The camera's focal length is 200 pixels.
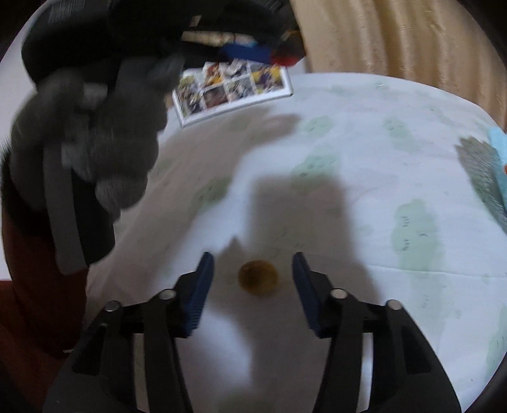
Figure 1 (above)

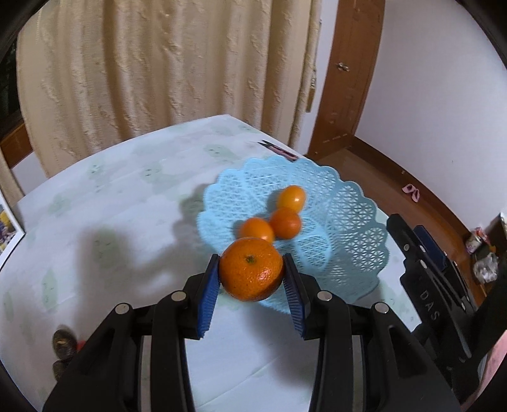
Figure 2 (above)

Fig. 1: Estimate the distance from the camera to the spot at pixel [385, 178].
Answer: Roughly 16.1 centimeters from the viewpoint.
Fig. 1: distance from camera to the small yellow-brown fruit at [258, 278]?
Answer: I'd say 12.3 centimeters.
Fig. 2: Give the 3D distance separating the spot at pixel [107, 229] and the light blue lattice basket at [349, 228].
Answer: About 33.5 centimeters.
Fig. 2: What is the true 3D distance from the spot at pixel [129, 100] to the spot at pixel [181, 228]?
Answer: That's roughly 45.7 centimeters.
